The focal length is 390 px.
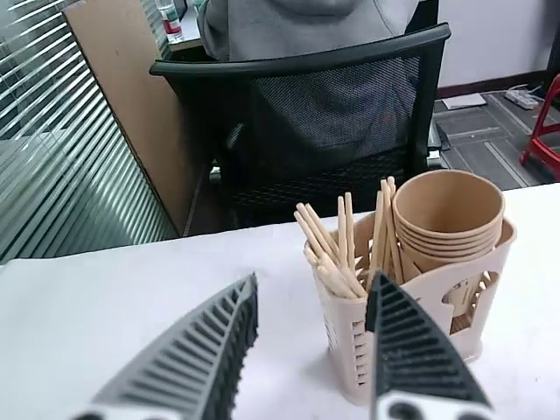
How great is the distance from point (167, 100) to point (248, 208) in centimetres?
58.8

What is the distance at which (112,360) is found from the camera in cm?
44.9

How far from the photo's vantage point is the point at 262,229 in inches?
22.05

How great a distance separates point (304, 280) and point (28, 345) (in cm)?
35.2

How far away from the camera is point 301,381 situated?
38.3 centimetres

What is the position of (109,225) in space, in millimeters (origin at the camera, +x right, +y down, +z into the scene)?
(-378, 29, 875)

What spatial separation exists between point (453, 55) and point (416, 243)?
197.2 cm

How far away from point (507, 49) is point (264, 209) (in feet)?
5.651

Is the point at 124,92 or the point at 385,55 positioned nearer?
the point at 385,55

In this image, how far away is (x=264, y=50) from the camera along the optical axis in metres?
0.737

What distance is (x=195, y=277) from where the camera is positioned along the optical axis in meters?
0.517

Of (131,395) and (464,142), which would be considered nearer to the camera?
(131,395)

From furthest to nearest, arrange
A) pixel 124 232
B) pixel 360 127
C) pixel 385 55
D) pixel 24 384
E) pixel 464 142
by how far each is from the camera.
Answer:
pixel 464 142
pixel 124 232
pixel 360 127
pixel 385 55
pixel 24 384

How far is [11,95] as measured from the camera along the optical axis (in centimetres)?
67.7

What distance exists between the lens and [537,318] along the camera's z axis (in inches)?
14.84

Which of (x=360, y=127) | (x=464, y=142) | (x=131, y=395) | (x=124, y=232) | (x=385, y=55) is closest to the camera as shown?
(x=131, y=395)

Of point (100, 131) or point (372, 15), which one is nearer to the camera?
point (372, 15)

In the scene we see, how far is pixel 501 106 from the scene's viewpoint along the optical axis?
1889 millimetres

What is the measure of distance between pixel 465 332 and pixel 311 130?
496mm

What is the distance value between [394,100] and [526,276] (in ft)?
1.339

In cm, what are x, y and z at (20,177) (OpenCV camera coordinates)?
(-44.0, -5.9, 67.0)

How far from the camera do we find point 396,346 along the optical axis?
94 millimetres

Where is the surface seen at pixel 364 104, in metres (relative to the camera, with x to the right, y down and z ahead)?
(0.150, -0.194, 0.716)
